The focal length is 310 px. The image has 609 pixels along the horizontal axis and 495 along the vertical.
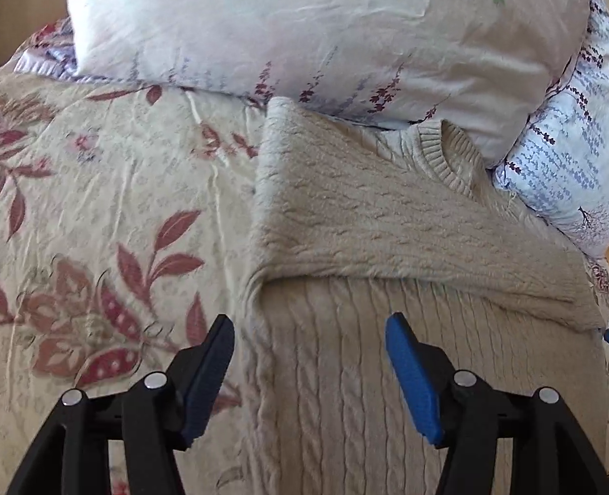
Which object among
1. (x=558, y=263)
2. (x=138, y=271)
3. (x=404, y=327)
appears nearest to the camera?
(x=404, y=327)

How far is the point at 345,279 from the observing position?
0.182 meters

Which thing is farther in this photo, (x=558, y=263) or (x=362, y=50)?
(x=558, y=263)

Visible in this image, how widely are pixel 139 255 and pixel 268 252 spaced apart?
0.242 ft

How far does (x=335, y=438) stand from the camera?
0.132m

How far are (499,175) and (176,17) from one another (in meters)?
0.411

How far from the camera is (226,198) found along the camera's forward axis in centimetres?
19.1

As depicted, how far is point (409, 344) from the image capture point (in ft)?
0.306

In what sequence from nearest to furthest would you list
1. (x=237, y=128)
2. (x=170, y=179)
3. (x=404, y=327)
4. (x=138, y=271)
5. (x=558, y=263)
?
(x=404, y=327)
(x=138, y=271)
(x=170, y=179)
(x=237, y=128)
(x=558, y=263)

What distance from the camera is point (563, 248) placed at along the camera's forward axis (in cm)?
33.6

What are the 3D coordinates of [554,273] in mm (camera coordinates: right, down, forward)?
(296, 31, 274)

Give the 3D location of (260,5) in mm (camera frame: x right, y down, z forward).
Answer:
(-31, -168, 162)

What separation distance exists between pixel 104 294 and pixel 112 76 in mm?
202

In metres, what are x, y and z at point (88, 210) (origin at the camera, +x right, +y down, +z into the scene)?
(-0.133, -0.022, 0.154)

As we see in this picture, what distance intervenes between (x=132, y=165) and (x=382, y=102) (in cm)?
21.0

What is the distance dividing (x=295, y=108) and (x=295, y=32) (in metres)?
0.061

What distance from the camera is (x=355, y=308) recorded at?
0.566 feet

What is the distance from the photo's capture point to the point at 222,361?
0.321 feet

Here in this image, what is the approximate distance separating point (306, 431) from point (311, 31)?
248 millimetres

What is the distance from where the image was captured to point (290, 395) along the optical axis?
0.447ft

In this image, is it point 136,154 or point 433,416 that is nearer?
point 433,416

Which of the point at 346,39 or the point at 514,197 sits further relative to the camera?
the point at 514,197

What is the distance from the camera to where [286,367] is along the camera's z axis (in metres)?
0.142
